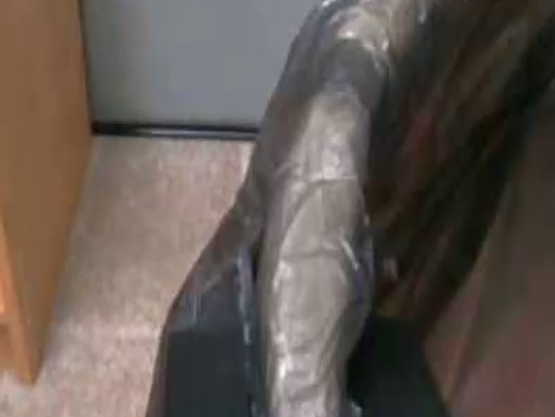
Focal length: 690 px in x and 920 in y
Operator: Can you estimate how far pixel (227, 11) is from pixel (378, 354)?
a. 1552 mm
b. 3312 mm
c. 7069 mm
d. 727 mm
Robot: d.
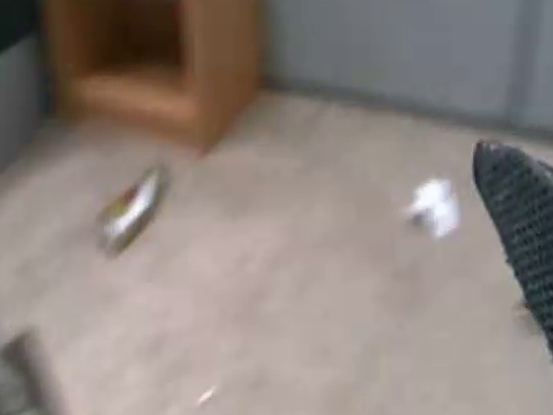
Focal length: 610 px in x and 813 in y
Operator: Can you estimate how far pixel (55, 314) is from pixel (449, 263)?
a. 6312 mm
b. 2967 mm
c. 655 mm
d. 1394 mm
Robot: c.
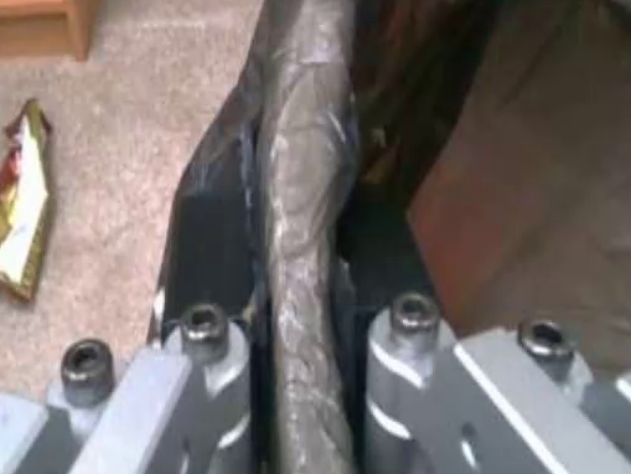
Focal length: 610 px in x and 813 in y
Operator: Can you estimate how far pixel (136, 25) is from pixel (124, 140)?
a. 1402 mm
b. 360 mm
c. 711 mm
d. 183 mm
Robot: d.
